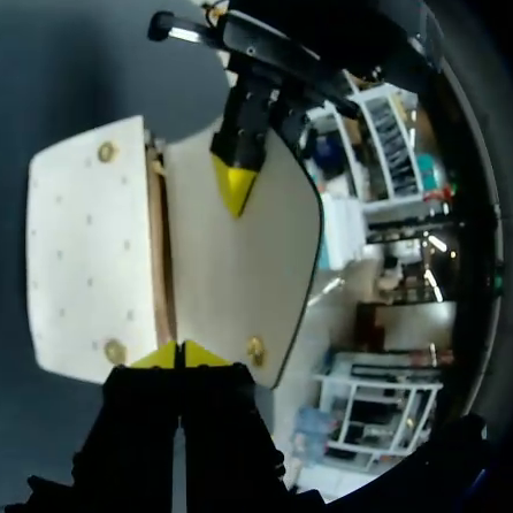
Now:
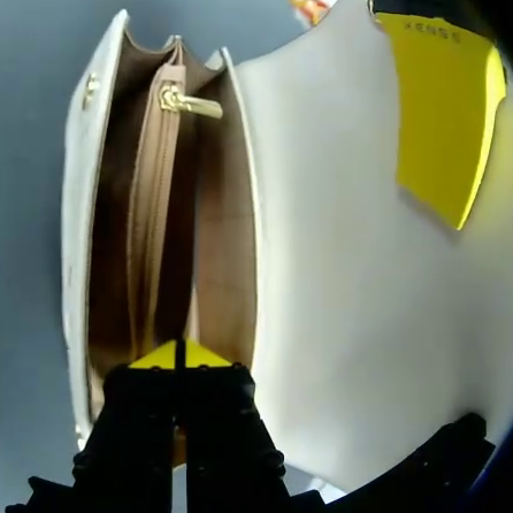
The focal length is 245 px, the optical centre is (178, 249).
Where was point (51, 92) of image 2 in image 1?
[35, 146]
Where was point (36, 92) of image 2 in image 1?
[25, 145]
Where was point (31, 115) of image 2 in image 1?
[24, 162]
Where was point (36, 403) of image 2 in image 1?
[35, 360]
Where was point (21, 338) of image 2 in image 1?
[25, 310]
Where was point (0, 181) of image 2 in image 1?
[7, 207]
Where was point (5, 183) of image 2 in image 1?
[11, 208]
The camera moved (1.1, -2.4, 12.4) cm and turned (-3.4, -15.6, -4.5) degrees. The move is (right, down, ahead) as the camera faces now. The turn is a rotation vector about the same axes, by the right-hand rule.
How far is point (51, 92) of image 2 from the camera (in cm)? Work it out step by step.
In image 1: (35, 146)
Lens distortion: too large to triangulate
Depth by eye ≈ 15.4 cm
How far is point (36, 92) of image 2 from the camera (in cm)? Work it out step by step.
In image 1: (25, 145)
Lens distortion: too large to triangulate
Depth by eye ≈ 14.9 cm
